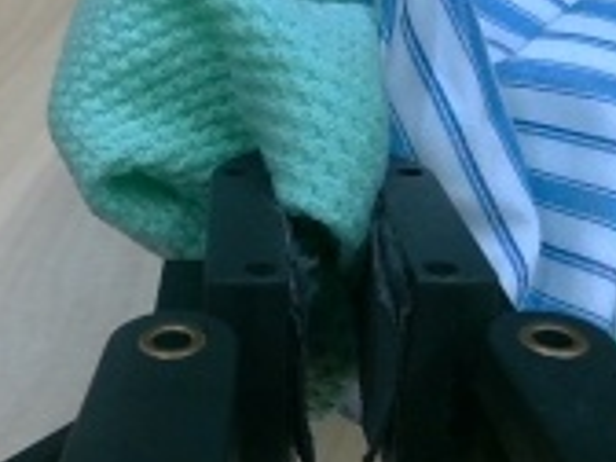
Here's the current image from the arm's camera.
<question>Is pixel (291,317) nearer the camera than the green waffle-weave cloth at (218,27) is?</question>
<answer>yes</answer>
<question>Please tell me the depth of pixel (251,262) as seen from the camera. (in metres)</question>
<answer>about 0.084 metres</answer>
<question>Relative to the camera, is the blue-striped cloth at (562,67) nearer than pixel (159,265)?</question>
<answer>yes</answer>
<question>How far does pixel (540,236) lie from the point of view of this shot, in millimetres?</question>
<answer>about 119 millimetres</answer>
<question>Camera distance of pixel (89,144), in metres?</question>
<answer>about 0.112 metres</answer>
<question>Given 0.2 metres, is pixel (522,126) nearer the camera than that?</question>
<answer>yes</answer>
